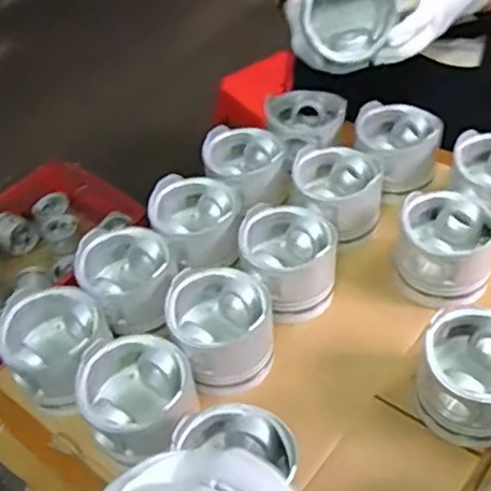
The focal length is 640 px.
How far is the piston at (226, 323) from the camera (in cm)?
65.3
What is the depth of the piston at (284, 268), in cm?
70.5
